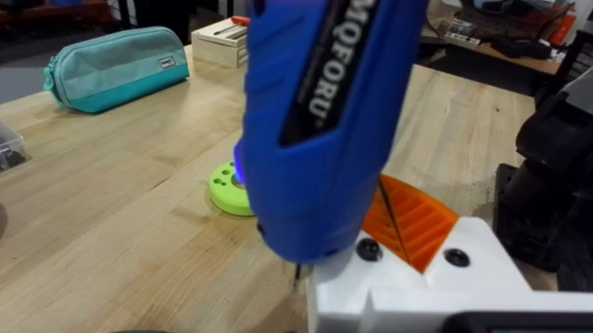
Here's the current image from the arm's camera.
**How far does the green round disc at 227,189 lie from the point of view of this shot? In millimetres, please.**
392 millimetres

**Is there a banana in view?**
No, there isn't.

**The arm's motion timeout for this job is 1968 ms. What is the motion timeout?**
1968 ms

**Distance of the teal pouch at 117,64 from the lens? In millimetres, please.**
529 millimetres

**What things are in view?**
Teal pouch, green disc, blue tool, orange ribbed piece, small box

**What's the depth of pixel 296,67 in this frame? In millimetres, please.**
84 millimetres

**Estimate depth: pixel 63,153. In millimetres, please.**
437 millimetres

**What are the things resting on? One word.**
Table

